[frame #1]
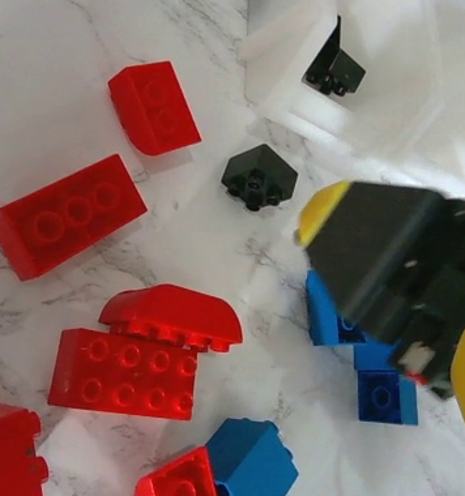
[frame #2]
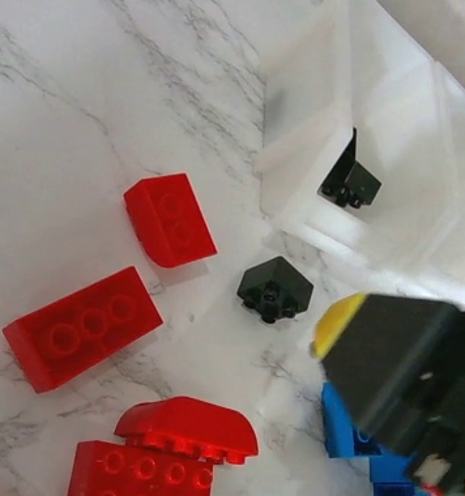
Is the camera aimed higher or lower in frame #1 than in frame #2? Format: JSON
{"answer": "lower"}

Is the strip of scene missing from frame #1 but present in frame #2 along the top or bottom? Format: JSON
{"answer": "top"}

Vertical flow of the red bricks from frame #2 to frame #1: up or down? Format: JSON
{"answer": "up"}

